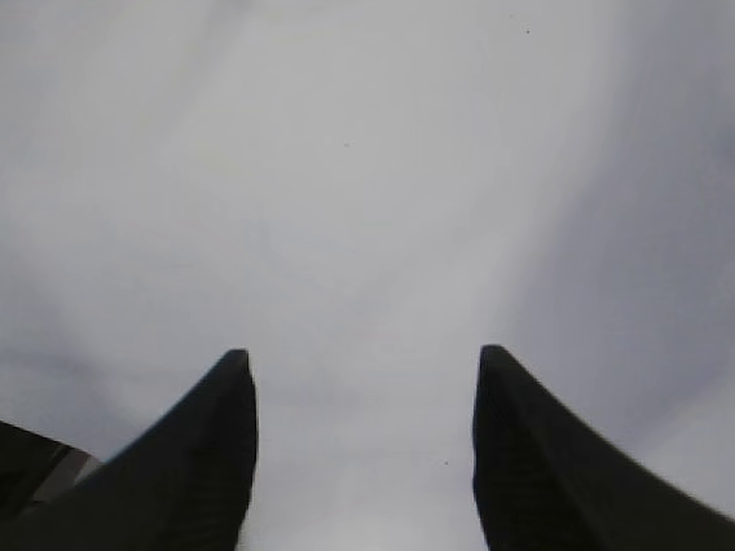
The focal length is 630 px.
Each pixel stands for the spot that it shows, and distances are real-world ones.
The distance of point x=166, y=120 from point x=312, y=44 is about 78 mm.
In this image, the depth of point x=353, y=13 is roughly 301 mm.
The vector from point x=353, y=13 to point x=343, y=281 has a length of 132 mm.
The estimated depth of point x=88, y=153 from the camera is 293 mm.
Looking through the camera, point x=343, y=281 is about 330 mm away.
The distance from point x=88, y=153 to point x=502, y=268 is 215 mm.
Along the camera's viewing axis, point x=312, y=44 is 301 mm out.
